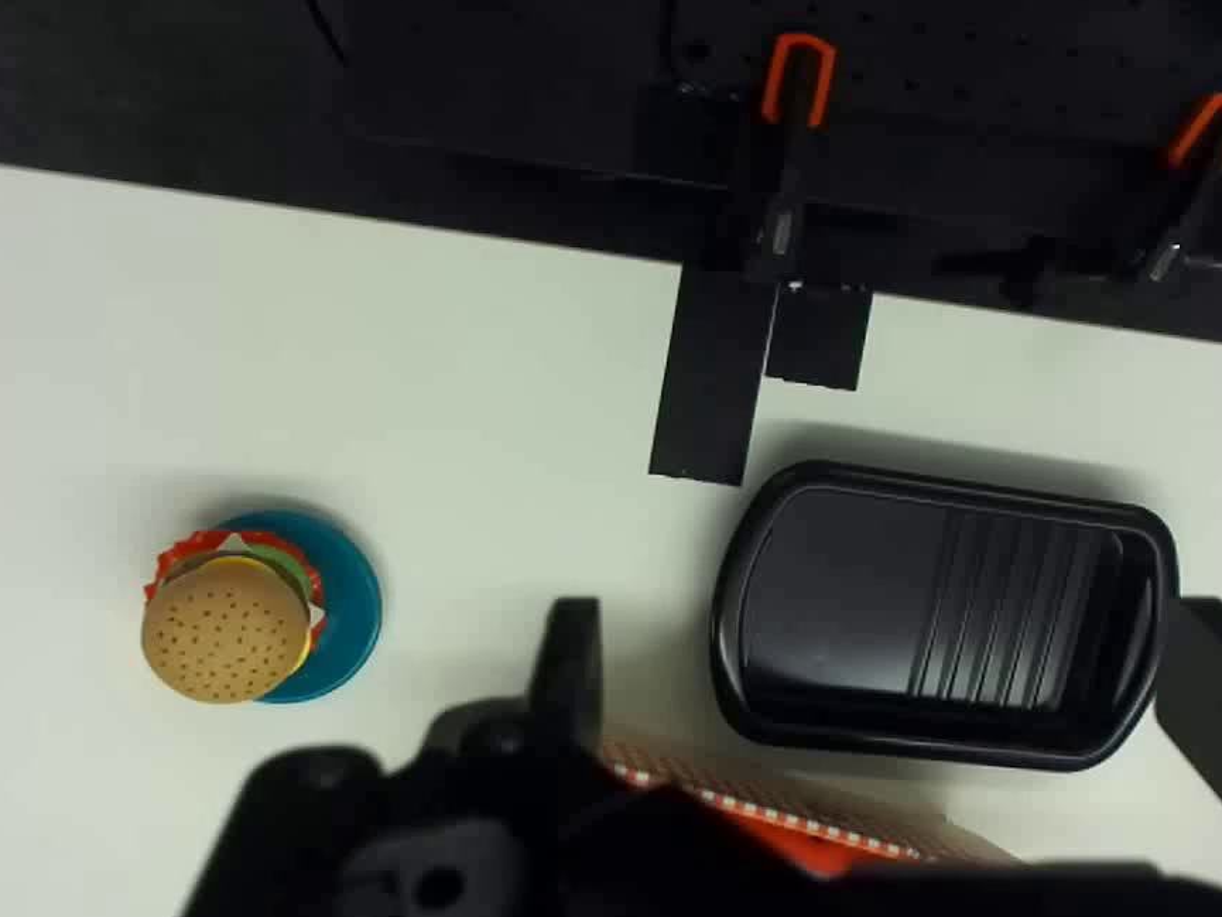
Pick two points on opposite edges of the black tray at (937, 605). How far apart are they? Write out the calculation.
Real span ≈ 15.0 cm
Edge pixels: (924, 755), (960, 482)
Span in pixels = √((960 - 924)² + (755 - 482)²) = 275 px
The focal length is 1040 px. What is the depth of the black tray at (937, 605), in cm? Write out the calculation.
Distance = focal length · real span / span in pixels = 1040 · 15.0 / 275 = 56.7 cm
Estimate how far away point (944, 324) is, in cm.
54.1
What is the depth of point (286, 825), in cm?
9.9
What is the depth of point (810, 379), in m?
0.537
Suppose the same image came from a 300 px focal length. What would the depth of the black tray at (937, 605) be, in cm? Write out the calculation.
Distance = focal length · real span / span in pixels = 300 · 15.0 / 275 = 16.4 cm
